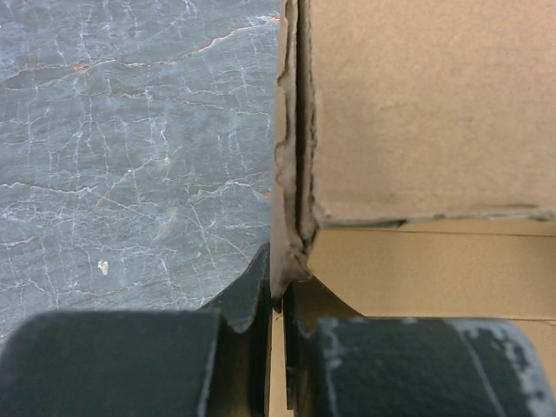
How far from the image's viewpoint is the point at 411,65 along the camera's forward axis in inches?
3.35

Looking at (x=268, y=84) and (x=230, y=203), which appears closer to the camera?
(x=230, y=203)

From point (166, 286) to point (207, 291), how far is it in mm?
28

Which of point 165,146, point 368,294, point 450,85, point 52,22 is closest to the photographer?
point 450,85

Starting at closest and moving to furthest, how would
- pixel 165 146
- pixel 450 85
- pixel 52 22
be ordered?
pixel 450 85
pixel 165 146
pixel 52 22

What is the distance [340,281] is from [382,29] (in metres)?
0.170

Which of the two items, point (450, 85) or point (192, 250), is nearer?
point (450, 85)

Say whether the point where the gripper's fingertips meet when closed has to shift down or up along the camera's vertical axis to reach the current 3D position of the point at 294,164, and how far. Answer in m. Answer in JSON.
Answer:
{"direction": "up", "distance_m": 0.031}

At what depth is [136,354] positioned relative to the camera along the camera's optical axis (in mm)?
31

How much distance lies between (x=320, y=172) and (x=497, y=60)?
5.5 cm

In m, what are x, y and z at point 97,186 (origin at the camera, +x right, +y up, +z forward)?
(-0.133, 0.016, 0.242)

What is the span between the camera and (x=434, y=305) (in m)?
0.226

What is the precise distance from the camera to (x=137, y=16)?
27.6cm

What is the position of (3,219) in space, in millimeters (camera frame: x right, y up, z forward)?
(-195, -7, 236)

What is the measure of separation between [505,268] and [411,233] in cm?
6.9

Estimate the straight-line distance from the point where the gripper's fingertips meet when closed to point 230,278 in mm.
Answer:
91

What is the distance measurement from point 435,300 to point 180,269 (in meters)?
0.173

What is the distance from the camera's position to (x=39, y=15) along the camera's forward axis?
0.274 metres

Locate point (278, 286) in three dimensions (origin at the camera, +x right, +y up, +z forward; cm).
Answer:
(-0.1, -2.2, 9.8)

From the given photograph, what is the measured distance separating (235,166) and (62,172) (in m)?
0.126

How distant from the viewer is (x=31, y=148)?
24.8 centimetres

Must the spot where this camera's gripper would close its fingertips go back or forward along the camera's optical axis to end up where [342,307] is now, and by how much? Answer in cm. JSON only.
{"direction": "back", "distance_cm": 6.6}

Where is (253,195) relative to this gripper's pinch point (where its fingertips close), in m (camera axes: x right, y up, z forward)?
(-0.019, 0.030, 0.094)

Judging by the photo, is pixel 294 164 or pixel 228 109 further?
pixel 228 109

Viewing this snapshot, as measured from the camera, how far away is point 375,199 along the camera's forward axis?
0.249 ft

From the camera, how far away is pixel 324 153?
80mm

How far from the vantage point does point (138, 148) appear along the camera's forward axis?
0.250 meters
